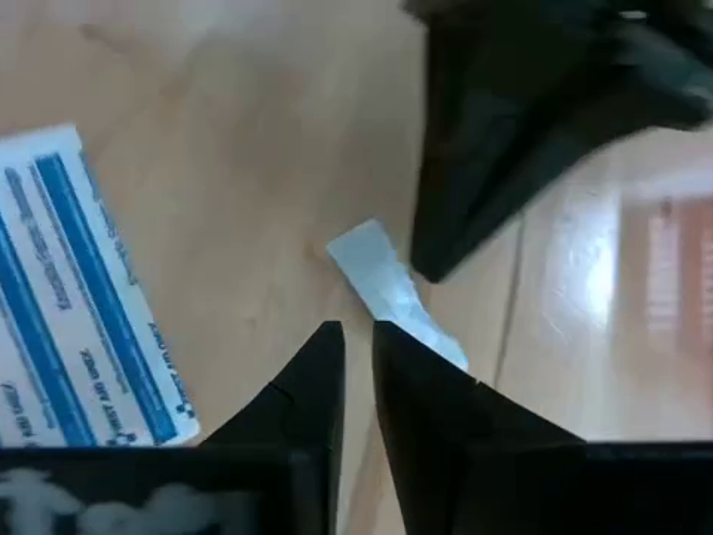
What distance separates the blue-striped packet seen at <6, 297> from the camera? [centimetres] 11.2 cm
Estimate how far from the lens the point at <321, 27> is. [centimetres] 17.2 cm
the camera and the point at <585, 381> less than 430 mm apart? yes
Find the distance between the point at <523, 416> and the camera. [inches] 2.7 in
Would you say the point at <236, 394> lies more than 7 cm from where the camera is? yes
